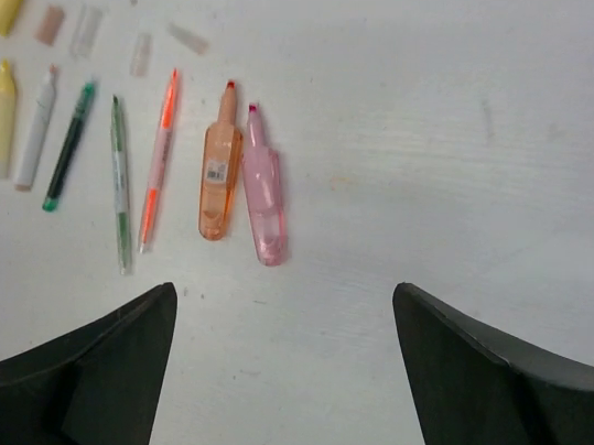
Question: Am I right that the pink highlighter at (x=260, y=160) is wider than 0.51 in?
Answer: Yes

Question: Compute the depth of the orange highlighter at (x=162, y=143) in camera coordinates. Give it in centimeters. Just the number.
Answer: 33.9

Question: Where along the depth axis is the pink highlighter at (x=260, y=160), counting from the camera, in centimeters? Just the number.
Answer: 31.6

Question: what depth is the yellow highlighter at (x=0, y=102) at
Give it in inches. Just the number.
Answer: 14.5

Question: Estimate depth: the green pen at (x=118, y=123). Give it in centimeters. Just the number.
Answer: 34.9

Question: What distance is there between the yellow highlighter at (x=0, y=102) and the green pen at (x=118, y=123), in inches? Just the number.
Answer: 4.5

